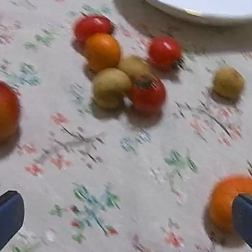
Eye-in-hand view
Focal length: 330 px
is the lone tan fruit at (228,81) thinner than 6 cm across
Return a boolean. true
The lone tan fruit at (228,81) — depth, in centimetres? 25.0 cm
